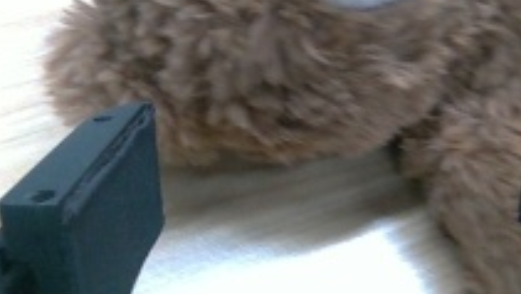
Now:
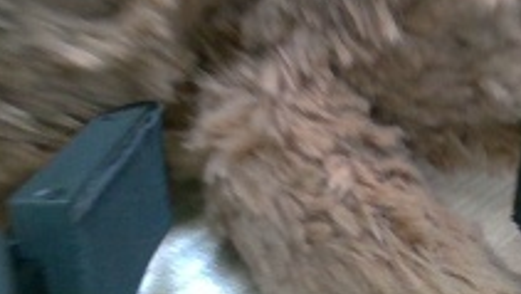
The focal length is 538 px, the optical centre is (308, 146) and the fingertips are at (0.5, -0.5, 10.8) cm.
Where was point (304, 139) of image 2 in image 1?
[515, 146]
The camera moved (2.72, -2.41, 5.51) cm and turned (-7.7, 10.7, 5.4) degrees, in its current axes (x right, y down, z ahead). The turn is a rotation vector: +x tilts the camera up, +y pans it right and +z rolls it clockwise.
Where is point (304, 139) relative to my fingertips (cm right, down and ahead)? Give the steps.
Same point in image 1: (515, 146)
Lens distortion: small
Corrected for the turn = (515, 146) rotated by (7.7, -10.7, -5.4) degrees = (404, 61)
Disparity in x = 404 − 304 = 100 px
Pixels from centre = 404 − 308 = 96 px
Depth = (focal length × move right − pixels from centre × move ahead) / disparity = (538 × 2.72 − 96 × 5.51) / 100 = (1463.36 − 528.96) / 100 = 934.4 / 100 = 9.3 cm
Right of the camera = (x − centre x) × depth / focal length = (304 − 308) × 9.3 / 538 = -0.1 cm
Down from the camera = (y − centre y) × depth / focal length = (139 − 146) × 9.3 / 538 = -0.1 cm
From the fingertips = (right, down, depth) − fingertips = (-0.1, -0.1, 9.3) − (0.5, -0.5, 10.8) = (-0.6, 0.4, -1.5) cm
Between the fingers? yes
